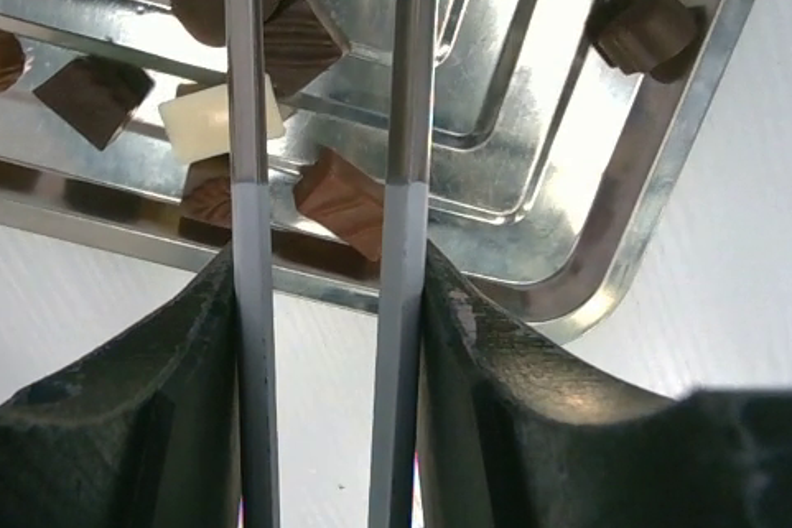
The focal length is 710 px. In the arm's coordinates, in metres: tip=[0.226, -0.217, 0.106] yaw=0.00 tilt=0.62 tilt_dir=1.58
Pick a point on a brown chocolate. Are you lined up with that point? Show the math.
Brown chocolate: pixel (336, 191)
Going straight down, the gripper lands at: (334, 148)
Error right in the picture ≈ 0.001 m
Error up in the picture ≈ -0.011 m
Picture right, in the arm's axes = (cos(yaw), sin(yaw)) = (cos(0.00), sin(0.00)) = (1.000, 0.000)
Picture up, in the arm's axes = (-sin(yaw), cos(yaw)) = (0.000, 1.000)
Move = error right × picture right + error up × picture up = 0.001 × (1.000, 0.000) + (-0.011) × (0.000, 1.000) = (0.001, -0.011) m
Goal = tip + move = (0.226, -0.217) + (0.001, -0.011) = (0.227, -0.228) m
Distance to move = √(0.001² + (-0.011)²) = 0.011 m
Lined up (within 0.02 m)? 0.011 < 0.02, so yes
